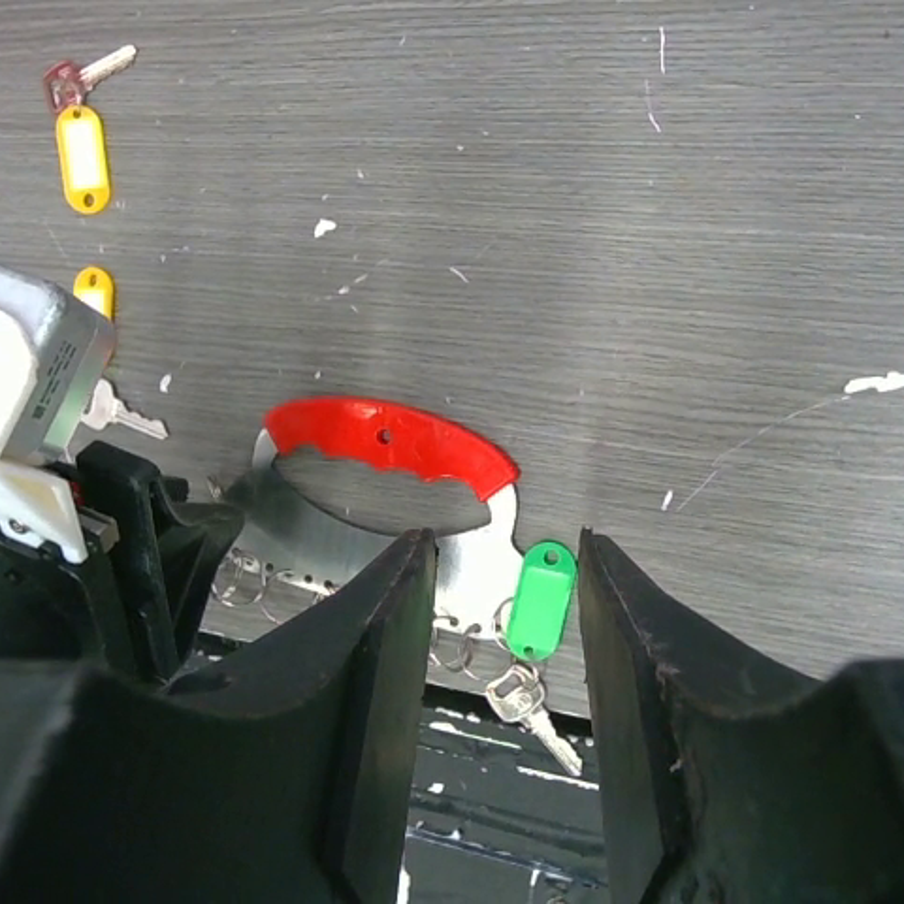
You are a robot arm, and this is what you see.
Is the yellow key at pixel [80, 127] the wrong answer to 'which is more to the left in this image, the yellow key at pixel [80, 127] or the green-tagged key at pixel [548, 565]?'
no
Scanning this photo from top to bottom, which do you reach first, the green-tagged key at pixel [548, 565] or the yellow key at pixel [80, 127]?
the yellow key
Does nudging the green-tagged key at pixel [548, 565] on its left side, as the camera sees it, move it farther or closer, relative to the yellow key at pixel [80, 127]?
farther
